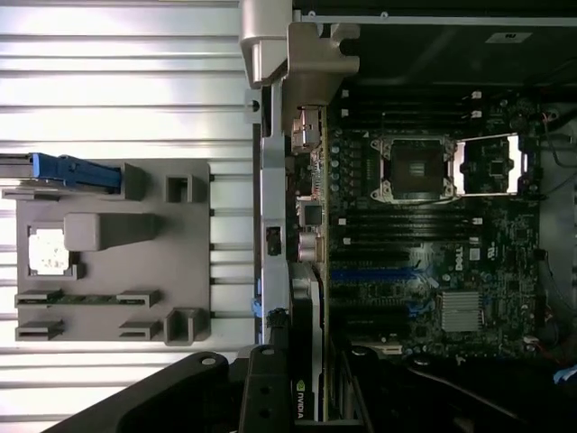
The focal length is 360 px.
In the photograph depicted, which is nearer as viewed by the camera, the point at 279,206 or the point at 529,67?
the point at 279,206

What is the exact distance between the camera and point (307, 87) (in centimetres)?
13.3

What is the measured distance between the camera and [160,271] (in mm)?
406

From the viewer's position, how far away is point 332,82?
130 mm

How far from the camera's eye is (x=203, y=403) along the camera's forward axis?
94mm

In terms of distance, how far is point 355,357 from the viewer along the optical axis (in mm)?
106

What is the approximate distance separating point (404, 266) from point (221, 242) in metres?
0.209

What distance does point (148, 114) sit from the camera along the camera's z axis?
1.332ft

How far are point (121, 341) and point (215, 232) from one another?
16.9cm

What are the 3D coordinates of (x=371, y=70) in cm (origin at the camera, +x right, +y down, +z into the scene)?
(8.6, -15.2, 35.8)

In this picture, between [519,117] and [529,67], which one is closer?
[529,67]

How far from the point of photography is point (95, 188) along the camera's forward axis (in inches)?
13.01

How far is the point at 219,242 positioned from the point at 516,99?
37.3 centimetres

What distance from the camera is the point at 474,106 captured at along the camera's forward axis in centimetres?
38.0

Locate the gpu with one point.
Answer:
[303,312]

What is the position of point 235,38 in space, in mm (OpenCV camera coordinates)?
(-59, -208, 402)

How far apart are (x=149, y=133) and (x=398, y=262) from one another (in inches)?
12.57

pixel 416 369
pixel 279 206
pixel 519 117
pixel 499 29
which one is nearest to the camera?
pixel 416 369
